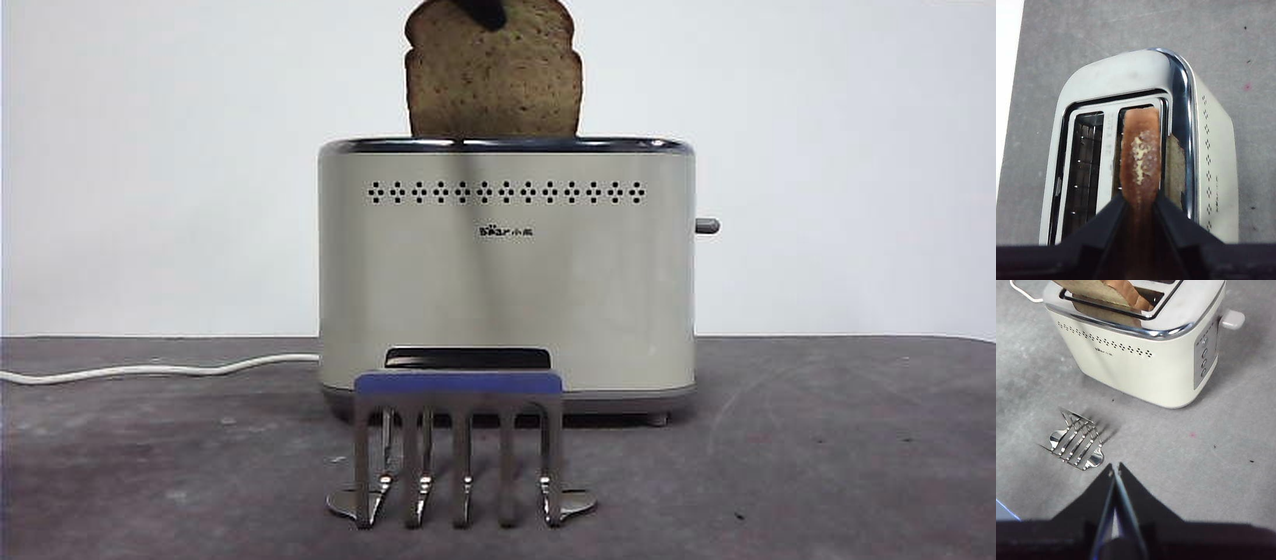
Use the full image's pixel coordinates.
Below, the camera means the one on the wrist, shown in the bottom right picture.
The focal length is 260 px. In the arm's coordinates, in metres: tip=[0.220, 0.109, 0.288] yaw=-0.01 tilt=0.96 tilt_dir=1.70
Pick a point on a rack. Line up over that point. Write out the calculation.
Rack: at (1078, 441)
Going straight down, the gripper lands at: (1154, 554)
Offset right in the picture ~ -0.123 m
Offset up in the picture ~ 0.181 m
Picture right, in the arm's axes = (cos(yaw), sin(yaw)) = (cos(-0.01), sin(-0.01)) = (1.000, -0.010)
Picture up, in the arm's axes = (-sin(yaw), cos(yaw)) = (0.010, 1.000)
Move = offset right * picture right + offset up * picture up = -0.123 * (1.000, -0.010) + 0.181 * (0.010, 1.000) = (-0.121, 0.182) m
Target = tip + move = (0.220, 0.109) + (-0.121, 0.182) = (0.099, 0.291) m
Distance to move = sqrt((-0.121)**2 + 0.182**2) = 0.219 m
Lined up before moving (within 0.02 m)? 0.219 >= 0.02, so no
